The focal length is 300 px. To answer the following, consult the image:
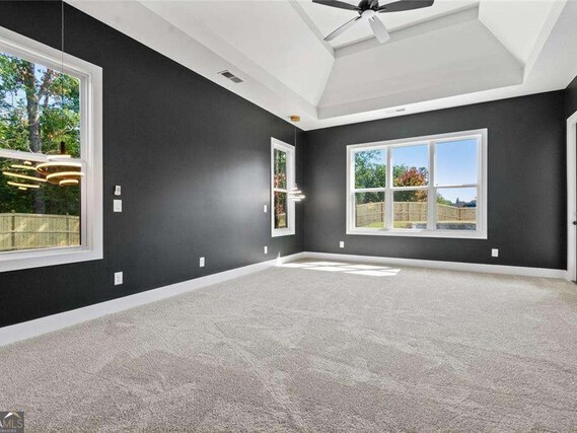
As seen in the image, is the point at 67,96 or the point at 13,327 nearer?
the point at 13,327

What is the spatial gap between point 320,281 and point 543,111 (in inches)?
173

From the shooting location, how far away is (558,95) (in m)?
4.67

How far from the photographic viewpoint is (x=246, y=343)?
2315 mm

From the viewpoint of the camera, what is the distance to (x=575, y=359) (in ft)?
6.79

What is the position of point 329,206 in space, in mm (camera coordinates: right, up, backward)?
(895, 222, -6640)

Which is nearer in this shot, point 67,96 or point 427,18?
point 67,96

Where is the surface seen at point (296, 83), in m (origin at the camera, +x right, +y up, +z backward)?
(0.13, 2.23, -5.04)

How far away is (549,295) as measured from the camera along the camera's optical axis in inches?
145

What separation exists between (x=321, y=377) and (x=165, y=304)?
215cm

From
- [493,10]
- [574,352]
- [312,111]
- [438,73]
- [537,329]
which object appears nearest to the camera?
[574,352]

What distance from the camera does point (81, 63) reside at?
279cm

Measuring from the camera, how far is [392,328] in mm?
2651

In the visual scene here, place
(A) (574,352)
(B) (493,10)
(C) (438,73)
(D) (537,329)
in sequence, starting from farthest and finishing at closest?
(C) (438,73)
(B) (493,10)
(D) (537,329)
(A) (574,352)

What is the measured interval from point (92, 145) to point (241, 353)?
2412mm

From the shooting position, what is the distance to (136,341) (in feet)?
7.68

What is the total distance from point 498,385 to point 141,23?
166 inches

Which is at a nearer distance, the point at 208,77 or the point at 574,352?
the point at 574,352

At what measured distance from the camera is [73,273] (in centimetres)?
273

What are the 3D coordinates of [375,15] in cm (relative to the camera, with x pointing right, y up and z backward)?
(95, 218, -327)

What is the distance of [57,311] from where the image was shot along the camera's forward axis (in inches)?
102

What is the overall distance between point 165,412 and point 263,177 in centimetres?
431

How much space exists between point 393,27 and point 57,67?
4420 mm
